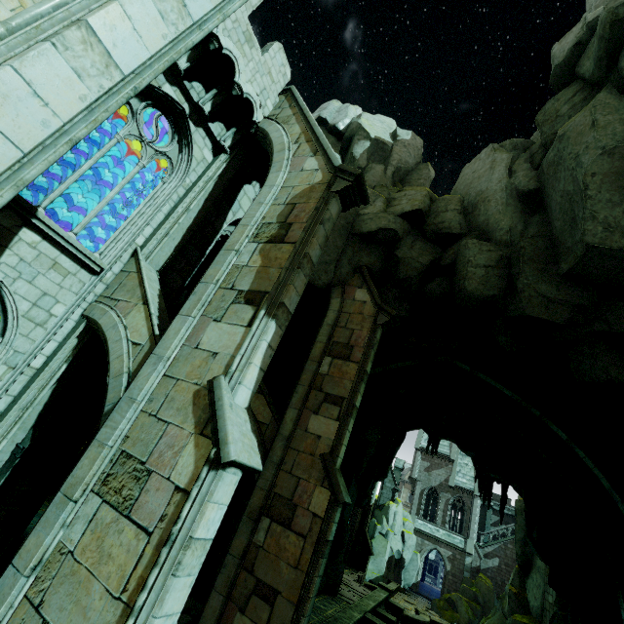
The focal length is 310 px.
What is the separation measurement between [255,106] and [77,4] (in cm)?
912

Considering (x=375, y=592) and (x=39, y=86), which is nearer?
(x=39, y=86)

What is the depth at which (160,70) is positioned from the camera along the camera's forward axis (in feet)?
11.5

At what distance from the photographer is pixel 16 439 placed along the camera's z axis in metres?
6.77

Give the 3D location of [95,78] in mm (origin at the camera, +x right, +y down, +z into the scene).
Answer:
(-1969, -2120, 2832)

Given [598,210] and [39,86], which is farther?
[598,210]

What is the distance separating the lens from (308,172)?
26.5ft

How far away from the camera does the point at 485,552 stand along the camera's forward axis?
124 ft

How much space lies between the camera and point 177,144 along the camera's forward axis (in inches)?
397

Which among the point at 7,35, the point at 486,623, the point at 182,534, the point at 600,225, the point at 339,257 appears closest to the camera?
the point at 7,35

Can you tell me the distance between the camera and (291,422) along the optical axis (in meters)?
10.5

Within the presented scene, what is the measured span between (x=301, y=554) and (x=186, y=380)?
6352 millimetres

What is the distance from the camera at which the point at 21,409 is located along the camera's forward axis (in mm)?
6895

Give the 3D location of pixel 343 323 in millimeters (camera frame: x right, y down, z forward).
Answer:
(1236, 437, 12172)

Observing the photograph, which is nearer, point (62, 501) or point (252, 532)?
point (62, 501)

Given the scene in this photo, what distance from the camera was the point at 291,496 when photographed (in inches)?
365

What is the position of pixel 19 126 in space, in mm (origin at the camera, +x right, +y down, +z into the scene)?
(-2283, -1452, 2439)

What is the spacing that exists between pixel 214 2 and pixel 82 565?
747 cm

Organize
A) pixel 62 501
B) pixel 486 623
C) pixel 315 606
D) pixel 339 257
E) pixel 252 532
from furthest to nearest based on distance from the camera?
pixel 486 623 → pixel 315 606 → pixel 339 257 → pixel 252 532 → pixel 62 501

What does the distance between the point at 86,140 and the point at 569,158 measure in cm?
1336

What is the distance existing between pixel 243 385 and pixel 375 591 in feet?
72.9

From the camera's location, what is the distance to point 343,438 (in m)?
9.84

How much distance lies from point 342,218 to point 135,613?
13.4 m
